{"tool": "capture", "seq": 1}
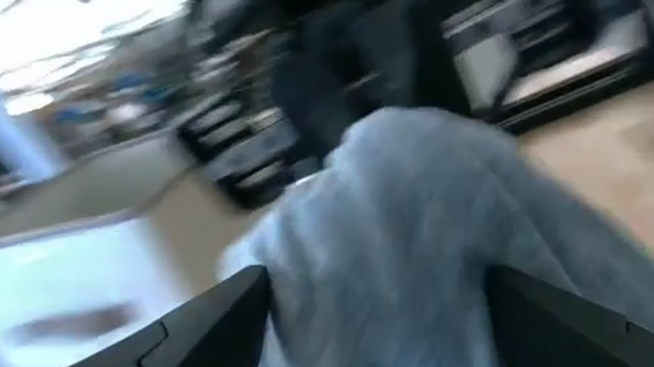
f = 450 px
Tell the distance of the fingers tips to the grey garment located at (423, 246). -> approx. 0.015 metres
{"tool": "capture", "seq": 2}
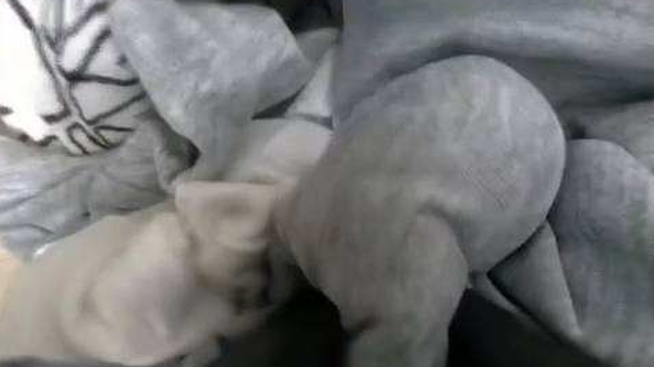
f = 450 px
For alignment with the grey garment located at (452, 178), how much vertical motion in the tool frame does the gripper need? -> 0.034 metres up
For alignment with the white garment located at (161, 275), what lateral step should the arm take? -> 0.049 metres to the left
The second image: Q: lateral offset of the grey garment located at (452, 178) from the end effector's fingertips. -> 0.009 metres to the right
